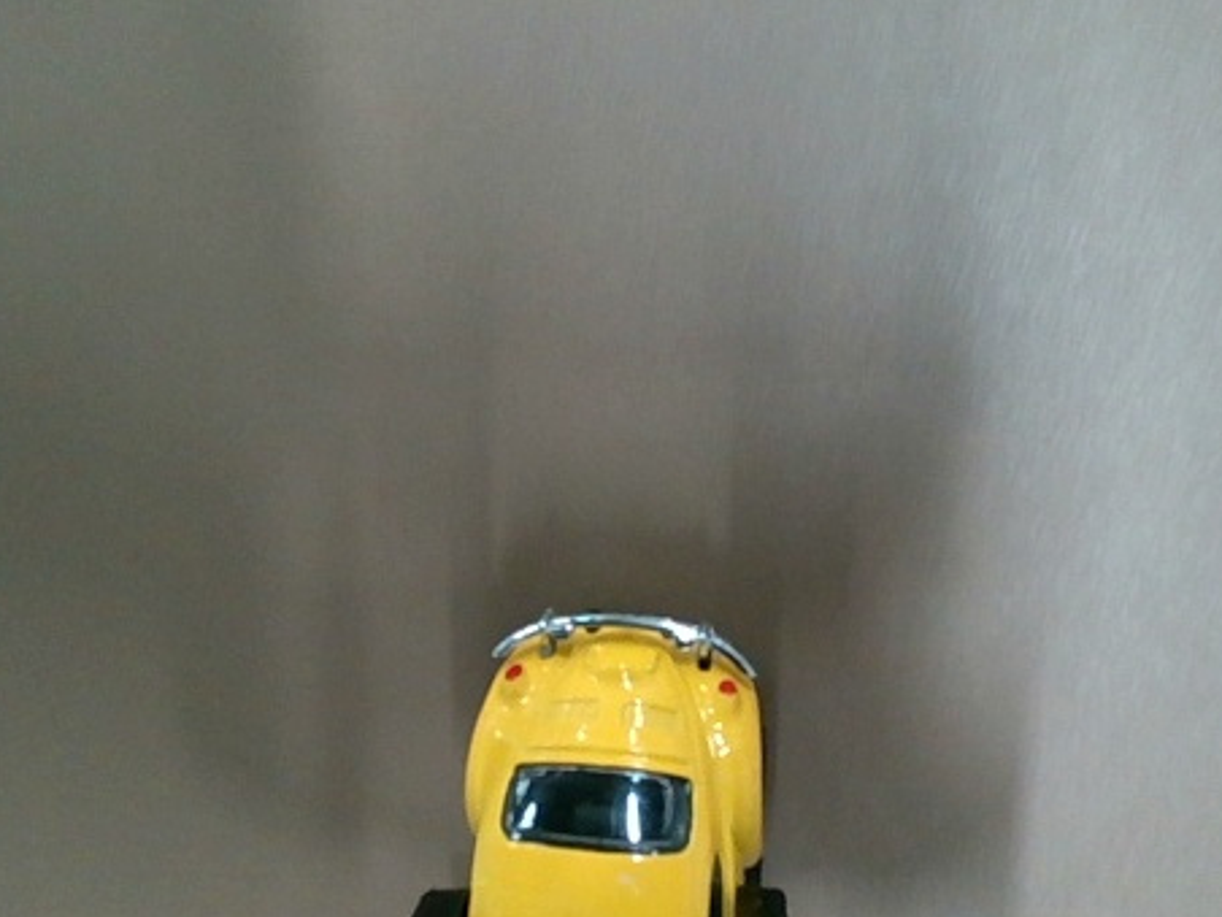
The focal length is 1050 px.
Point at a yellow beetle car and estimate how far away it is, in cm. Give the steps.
Location: (612, 774)
Endpoints: (471, 898), (734, 903)
Size in the image = √((734 - 471)² + (903 - 898)²) = 263 px
Actual size ≈ 3.6 cm
Distance = focal length × actual size / size in the image = 1050 × 3.6 / 263 = 14.4 cm
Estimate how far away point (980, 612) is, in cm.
16.0
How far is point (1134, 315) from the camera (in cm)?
15.1
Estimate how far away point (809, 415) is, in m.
0.160
